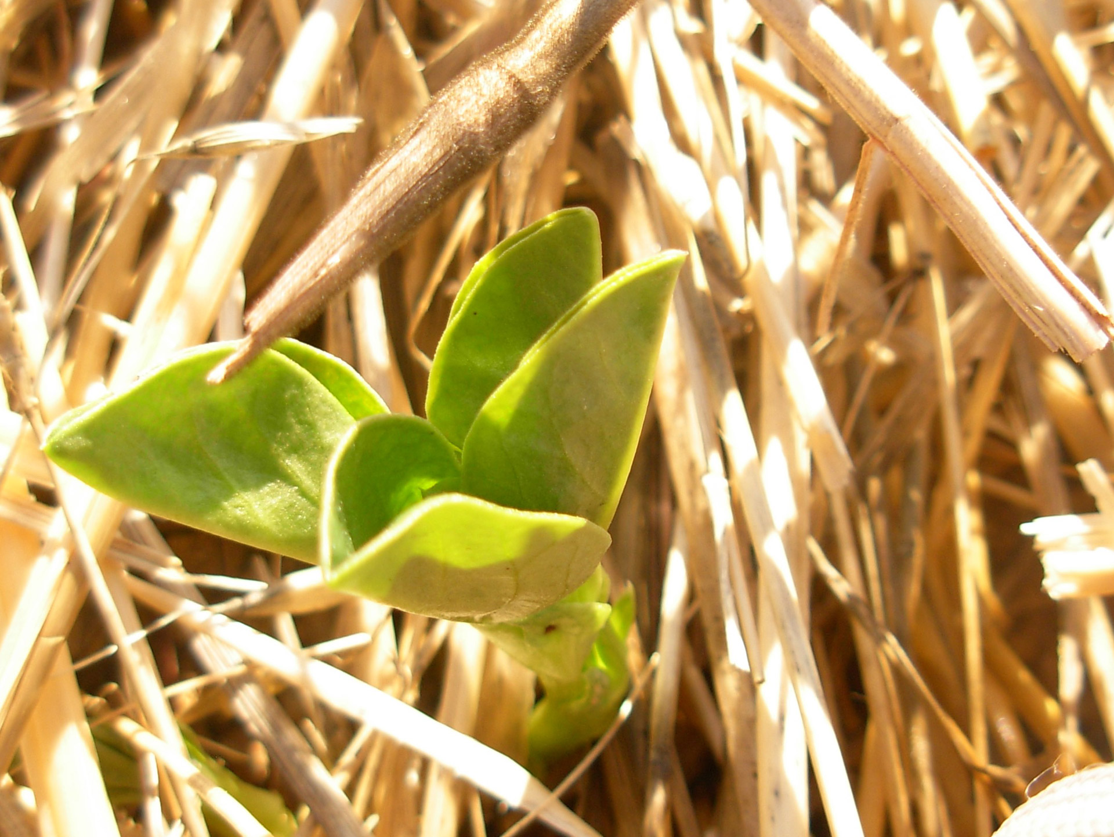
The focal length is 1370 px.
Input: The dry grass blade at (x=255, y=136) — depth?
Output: approx. 13.8 cm
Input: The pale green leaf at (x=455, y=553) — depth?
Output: approx. 9.6 cm
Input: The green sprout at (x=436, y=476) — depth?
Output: approx. 10.8 cm
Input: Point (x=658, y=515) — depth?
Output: approx. 16.6 cm
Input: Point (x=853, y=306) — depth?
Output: approx. 18.0 cm
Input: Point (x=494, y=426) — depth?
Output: approx. 10.1 cm
